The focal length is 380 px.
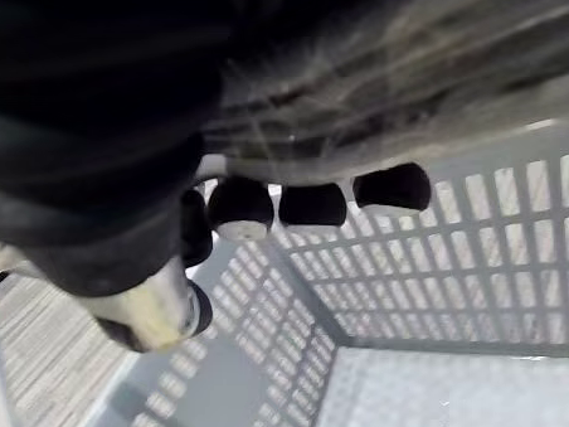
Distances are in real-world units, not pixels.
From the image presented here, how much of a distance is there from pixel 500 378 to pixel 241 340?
19.2cm

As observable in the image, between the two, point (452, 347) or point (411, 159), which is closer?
point (411, 159)

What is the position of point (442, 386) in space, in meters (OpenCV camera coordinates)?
(0.121, 0.134, 0.306)

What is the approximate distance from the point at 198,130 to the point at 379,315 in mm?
305

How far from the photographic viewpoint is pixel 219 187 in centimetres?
11.1

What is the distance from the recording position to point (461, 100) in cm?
7.1

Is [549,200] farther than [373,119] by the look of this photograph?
Yes

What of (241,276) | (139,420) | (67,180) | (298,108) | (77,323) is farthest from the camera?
(77,323)

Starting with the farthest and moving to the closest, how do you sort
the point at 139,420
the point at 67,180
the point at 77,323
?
1. the point at 77,323
2. the point at 139,420
3. the point at 67,180

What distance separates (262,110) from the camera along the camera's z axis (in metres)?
0.076

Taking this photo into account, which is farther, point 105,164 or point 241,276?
point 241,276

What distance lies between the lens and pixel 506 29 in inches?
2.36

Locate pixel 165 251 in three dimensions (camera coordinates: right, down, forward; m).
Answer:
(-0.024, 0.008, 0.074)

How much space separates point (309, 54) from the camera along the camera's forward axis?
0.066 m

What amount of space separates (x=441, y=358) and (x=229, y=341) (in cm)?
18.1

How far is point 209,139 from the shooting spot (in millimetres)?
83

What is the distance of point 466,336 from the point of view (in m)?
0.313

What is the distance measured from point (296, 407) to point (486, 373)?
146 millimetres

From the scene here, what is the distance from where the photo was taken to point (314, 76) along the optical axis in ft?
0.225

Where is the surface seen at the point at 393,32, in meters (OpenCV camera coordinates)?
(0.016, -0.027, 0.061)

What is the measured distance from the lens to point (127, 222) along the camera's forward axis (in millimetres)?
61

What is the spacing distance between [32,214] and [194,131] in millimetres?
29

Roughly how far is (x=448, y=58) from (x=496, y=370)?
11.97 inches
